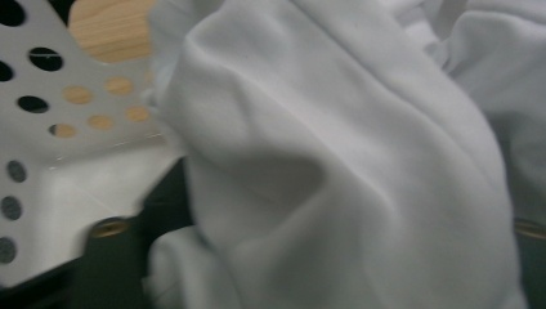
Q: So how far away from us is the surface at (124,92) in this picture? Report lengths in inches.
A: 4.0 in
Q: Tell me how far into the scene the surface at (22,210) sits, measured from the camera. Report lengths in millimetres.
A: 96 mm
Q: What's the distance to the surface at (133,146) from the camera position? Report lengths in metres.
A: 0.118 m
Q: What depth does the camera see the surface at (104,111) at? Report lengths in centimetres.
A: 10.5 cm
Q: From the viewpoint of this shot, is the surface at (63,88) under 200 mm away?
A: yes
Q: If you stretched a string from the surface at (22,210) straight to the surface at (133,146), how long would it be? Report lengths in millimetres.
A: 42 mm
